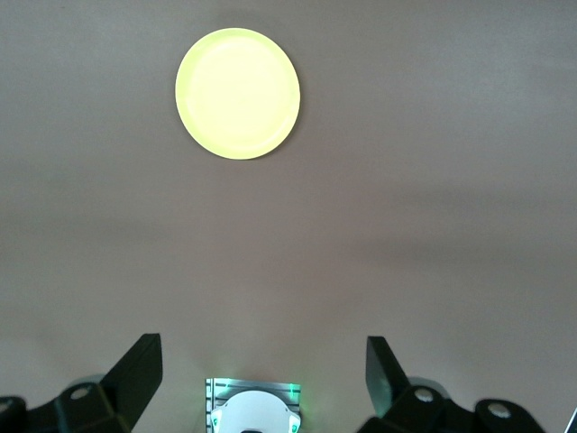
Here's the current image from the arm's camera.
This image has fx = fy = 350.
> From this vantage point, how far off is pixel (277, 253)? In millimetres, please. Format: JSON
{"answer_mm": 613}
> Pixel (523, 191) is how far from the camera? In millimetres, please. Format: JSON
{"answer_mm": 568}
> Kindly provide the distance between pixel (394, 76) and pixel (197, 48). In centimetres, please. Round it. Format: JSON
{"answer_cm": 29}
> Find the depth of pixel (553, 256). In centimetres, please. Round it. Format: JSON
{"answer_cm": 60}
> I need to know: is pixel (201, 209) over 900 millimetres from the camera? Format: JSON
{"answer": false}
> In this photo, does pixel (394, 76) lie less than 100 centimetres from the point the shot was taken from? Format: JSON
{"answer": true}
